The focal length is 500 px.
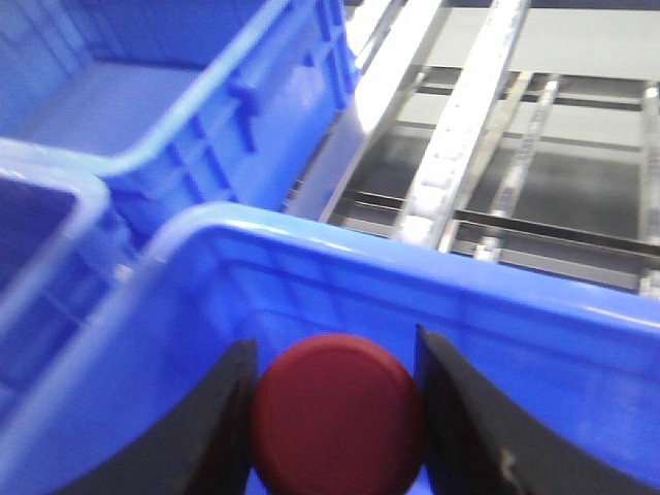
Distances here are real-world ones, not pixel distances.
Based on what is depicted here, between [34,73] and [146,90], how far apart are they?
135mm

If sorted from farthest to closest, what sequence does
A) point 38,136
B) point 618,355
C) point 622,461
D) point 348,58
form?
point 38,136 > point 348,58 > point 622,461 > point 618,355

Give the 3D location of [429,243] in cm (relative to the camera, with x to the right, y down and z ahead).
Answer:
(7.1, 0.5, 37.4)

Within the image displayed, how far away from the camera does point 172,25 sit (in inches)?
22.77

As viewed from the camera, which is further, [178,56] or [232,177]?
[178,56]

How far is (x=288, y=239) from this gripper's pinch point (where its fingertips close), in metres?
0.108

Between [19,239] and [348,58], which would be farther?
[348,58]

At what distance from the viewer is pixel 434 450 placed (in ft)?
0.329

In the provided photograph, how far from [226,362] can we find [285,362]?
0.014m

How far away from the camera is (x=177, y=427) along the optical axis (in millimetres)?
79

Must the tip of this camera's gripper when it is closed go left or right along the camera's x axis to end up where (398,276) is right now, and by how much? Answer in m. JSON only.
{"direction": "right", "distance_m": 0.025}

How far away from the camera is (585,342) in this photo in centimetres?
17.8

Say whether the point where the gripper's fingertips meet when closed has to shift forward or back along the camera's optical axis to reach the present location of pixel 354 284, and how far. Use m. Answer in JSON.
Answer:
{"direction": "forward", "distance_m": 0.101}

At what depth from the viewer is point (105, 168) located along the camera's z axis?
0.275 m

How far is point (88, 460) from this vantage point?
208 millimetres

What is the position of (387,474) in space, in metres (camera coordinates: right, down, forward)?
(0.010, 0.046, 0.099)

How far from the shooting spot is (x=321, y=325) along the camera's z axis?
26.0cm

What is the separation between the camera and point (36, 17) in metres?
0.603

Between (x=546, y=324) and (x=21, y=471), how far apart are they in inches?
7.63

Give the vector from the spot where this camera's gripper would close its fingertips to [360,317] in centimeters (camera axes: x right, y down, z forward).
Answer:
(1.2, 0.5, 11.8)

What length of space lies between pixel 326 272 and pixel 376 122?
304mm

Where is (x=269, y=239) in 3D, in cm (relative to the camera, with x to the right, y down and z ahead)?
(-2.9, 0.1, 22.3)

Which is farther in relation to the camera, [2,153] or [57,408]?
[2,153]

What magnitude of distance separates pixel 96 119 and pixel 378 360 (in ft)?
1.925

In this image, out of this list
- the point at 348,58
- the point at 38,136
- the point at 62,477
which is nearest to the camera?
the point at 62,477

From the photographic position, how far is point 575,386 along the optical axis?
0.650ft

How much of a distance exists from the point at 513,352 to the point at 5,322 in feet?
0.701
